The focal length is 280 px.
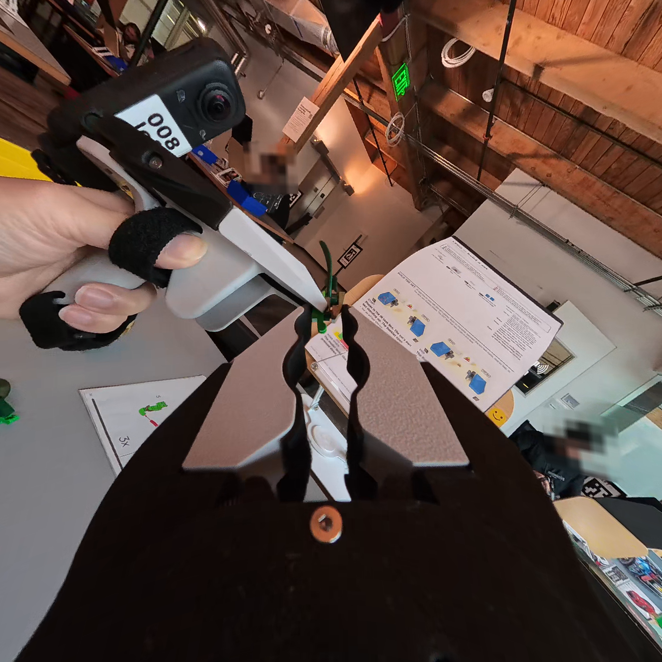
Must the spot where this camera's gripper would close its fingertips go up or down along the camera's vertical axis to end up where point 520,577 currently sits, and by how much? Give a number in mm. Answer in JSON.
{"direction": "down", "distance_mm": 52}

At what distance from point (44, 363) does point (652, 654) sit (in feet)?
2.119

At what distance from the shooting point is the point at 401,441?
69 mm

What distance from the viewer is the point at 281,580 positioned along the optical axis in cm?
4.4

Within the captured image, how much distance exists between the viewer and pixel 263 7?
3935 mm

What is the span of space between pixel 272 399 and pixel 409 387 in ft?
0.134

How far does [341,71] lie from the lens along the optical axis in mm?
2986

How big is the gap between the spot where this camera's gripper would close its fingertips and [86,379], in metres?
0.366

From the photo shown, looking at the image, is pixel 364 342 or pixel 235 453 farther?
pixel 364 342

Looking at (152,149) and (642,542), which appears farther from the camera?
(642,542)

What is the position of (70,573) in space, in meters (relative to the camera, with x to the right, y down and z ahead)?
(-0.045, 0.042, 0.048)

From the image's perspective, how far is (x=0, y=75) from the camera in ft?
8.725

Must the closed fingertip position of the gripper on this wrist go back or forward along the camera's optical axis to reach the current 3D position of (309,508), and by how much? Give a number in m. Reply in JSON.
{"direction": "back", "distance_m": 0.101}

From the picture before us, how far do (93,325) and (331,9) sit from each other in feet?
12.007

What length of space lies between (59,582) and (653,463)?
4.770 metres

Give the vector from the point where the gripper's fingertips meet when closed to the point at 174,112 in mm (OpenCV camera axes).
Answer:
(-95, -122, 19)

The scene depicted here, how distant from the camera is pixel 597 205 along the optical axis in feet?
10.454

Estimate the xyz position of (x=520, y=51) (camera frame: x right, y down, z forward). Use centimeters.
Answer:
(165.0, -242.6, 241.4)

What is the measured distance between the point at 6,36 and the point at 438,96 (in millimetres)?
4480

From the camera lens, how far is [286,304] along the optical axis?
3503 mm

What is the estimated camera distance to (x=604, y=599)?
250 millimetres

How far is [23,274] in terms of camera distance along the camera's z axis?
0.137m

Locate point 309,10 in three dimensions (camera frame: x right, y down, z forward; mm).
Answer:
(-274, -4011, 3473)

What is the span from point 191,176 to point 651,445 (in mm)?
4755

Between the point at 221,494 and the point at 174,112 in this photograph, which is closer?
the point at 221,494

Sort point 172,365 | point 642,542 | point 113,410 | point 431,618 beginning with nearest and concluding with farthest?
point 431,618
point 113,410
point 172,365
point 642,542

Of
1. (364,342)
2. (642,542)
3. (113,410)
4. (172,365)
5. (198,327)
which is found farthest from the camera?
(642,542)
